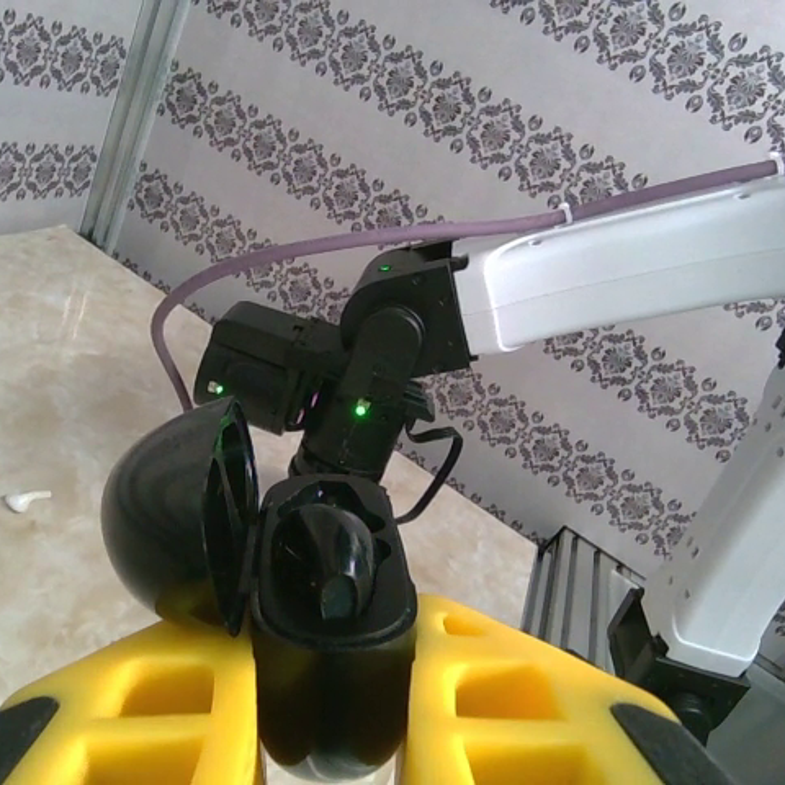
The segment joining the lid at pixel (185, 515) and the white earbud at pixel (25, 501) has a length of 0.436 m.
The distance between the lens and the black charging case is 0.073 m.
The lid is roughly 0.021 m across.
